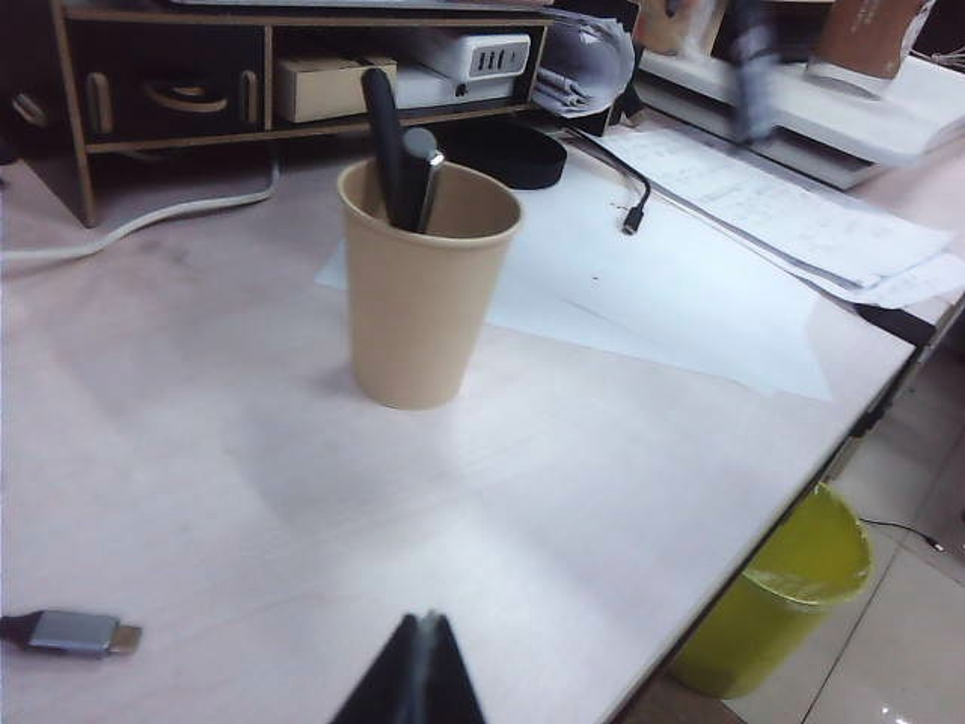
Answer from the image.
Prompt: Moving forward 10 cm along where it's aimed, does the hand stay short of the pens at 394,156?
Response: yes

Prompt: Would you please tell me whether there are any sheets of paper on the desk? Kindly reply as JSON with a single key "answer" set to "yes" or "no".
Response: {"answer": "yes"}

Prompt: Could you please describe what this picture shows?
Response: The picture shows a cluttered light-coloured desk with a tan cup holding dark pen-like items, loose papers, cables and a dark shelf unit at the back, with a yellow-green bin on the tiled floor beside it.

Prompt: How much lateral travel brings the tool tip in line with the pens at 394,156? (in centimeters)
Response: left by 2.9

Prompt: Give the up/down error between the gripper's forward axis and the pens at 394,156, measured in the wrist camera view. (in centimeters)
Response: up by 2.5

